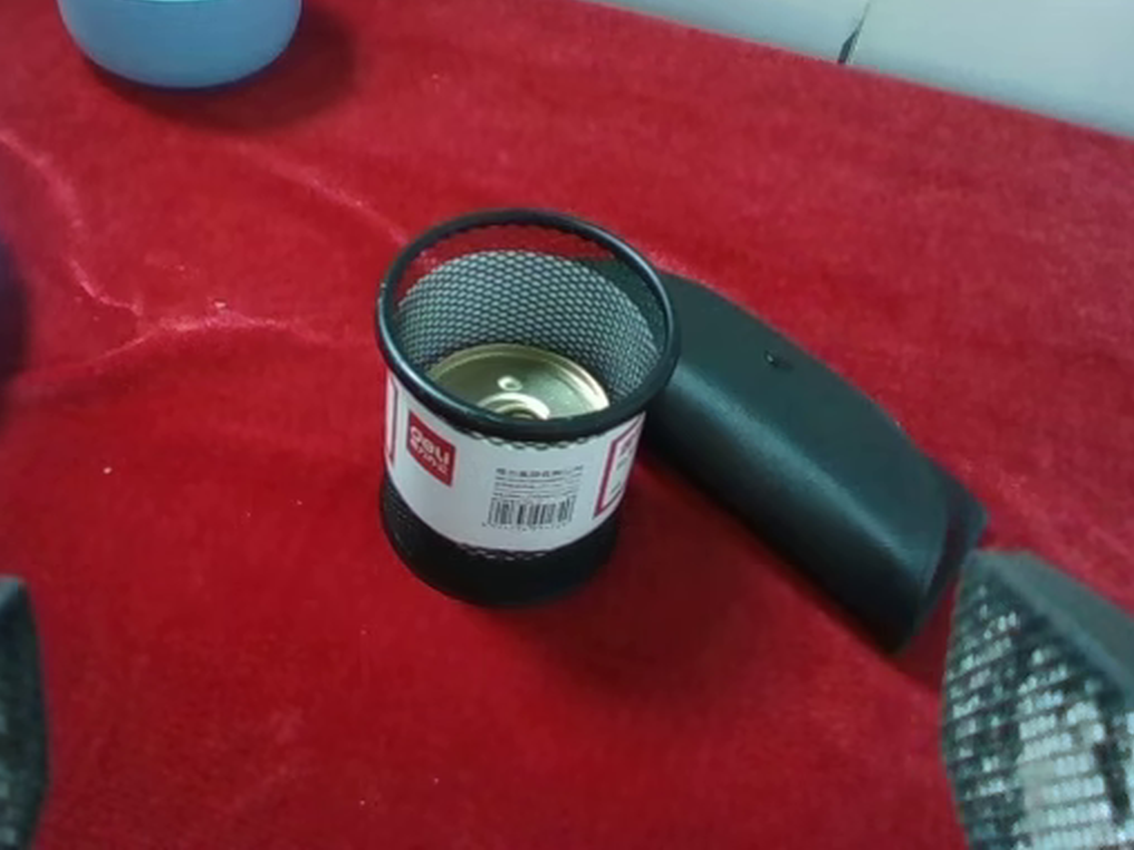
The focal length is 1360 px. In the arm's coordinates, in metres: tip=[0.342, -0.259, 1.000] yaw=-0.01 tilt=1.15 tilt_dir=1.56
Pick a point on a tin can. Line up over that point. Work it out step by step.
Tin can: at (514, 384)
Spot straight below the gripper: below the picture
Offset right in the picture ≈ 0.031 m
Offset up in the picture ≈ 0.226 m
Picture right, in the arm's axes = (cos(yaw), sin(yaw)) = (cos(-0.01), sin(-0.01)) = (1.000, -0.010)
Picture up, in the arm's axes = (-sin(yaw), cos(yaw)) = (0.010, 1.000)
Move = offset right × picture right + offset up × picture up = 0.031 × (1.000, -0.010) + 0.226 × (0.010, 1.000) = (0.033, 0.226) m
Target = tip + move = (0.342, -0.259) + (0.033, 0.226) = (0.375, -0.033) m
Length of the move = √(0.033² + 0.226²) = 0.228 m
Lined up already (within 0.02 m)? 0.228 ≥ 0.02, so no
